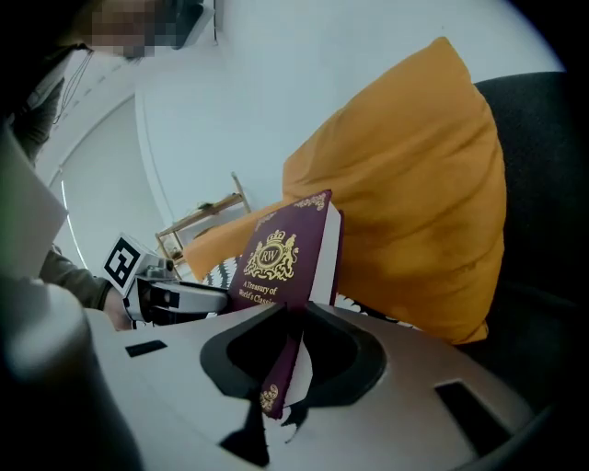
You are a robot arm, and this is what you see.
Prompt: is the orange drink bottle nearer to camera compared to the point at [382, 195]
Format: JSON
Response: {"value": null}

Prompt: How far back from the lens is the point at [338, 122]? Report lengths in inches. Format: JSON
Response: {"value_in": 9.6}

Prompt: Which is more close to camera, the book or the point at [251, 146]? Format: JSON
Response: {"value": "book"}

